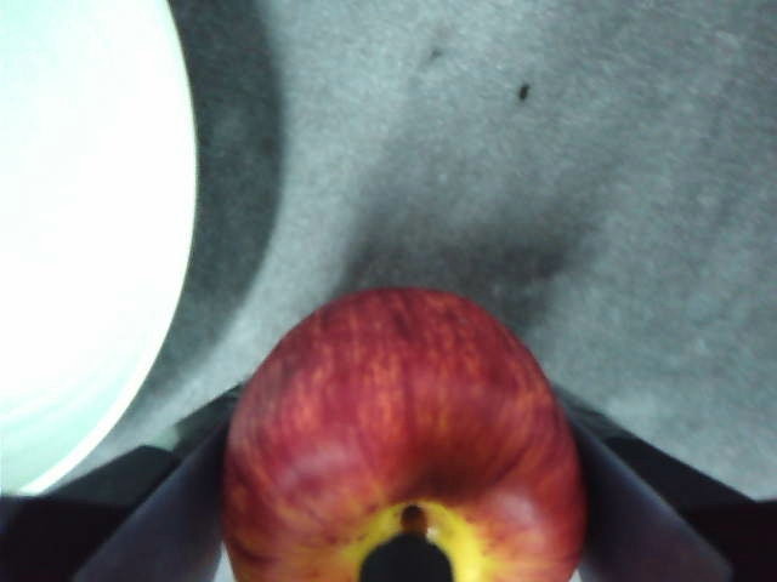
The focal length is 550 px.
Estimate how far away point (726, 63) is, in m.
0.134
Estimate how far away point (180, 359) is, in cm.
16.0
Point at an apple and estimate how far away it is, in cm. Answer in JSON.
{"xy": [397, 415], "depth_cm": 8.2}
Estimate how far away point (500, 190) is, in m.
0.143
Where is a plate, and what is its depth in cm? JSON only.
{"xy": [98, 146], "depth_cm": 14.6}
